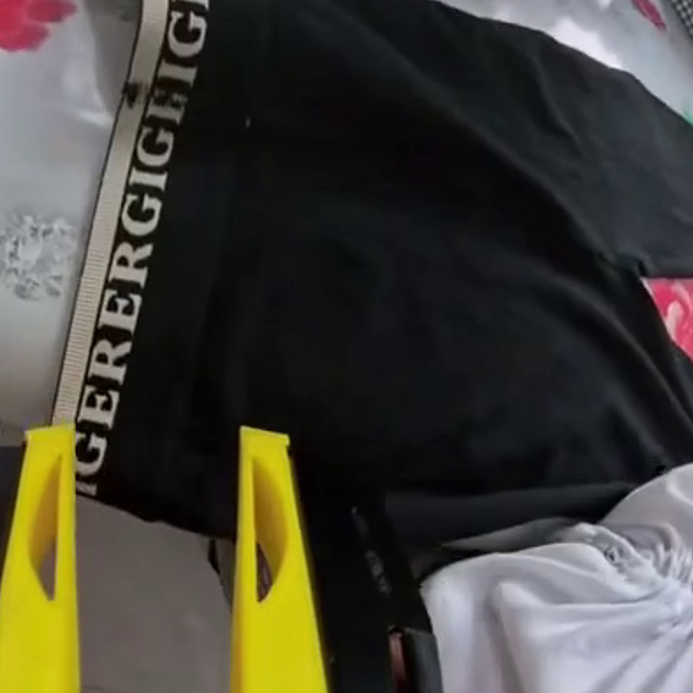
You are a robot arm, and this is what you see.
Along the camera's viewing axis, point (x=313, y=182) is 19.1 centimetres out.
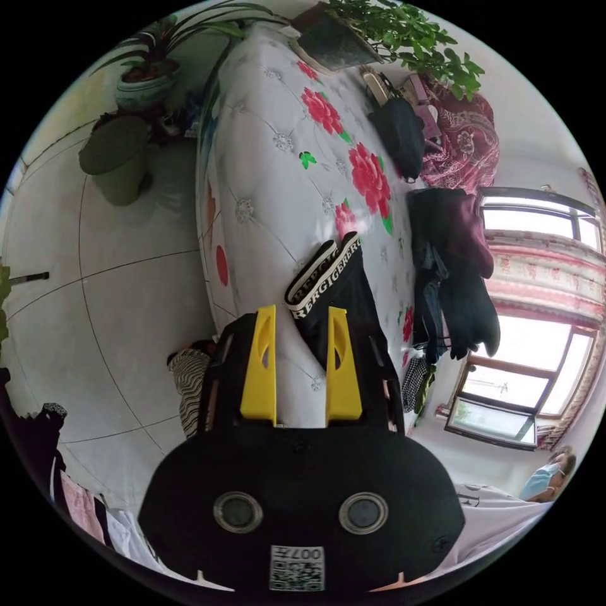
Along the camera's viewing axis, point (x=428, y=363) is 63.2 centimetres out.
